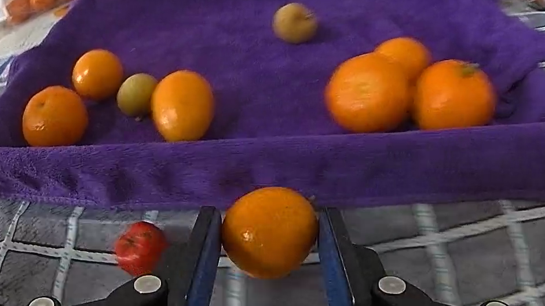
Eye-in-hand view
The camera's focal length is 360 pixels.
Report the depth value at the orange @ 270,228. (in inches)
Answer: Depth: 4.3 inches.
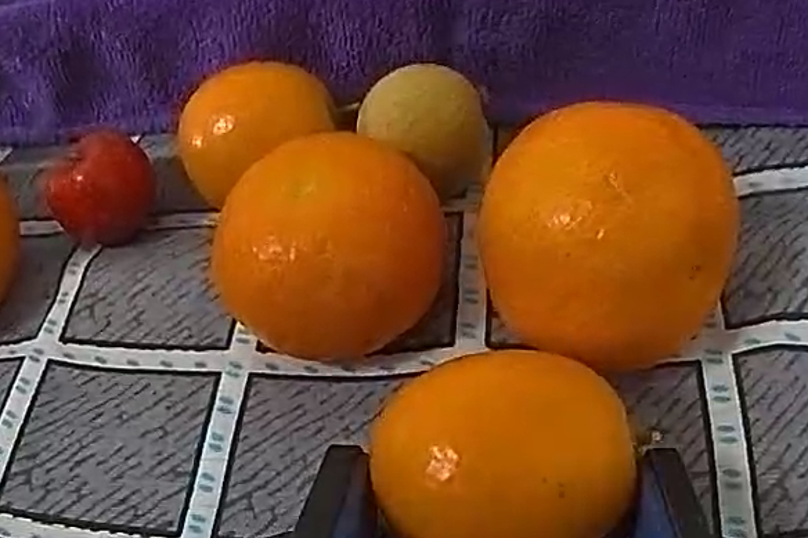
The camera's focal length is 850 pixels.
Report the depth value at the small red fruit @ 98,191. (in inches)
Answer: Depth: 6.3 inches.
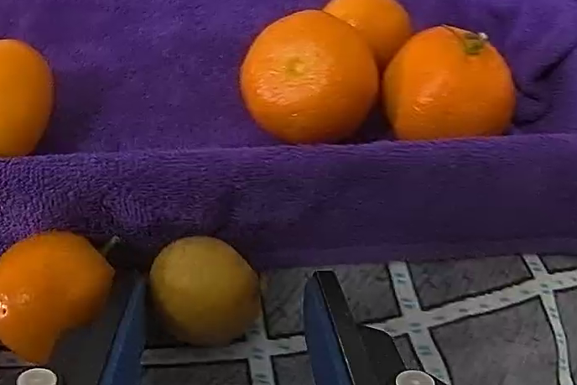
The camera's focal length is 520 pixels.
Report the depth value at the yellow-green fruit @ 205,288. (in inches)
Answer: Depth: 4.3 inches.
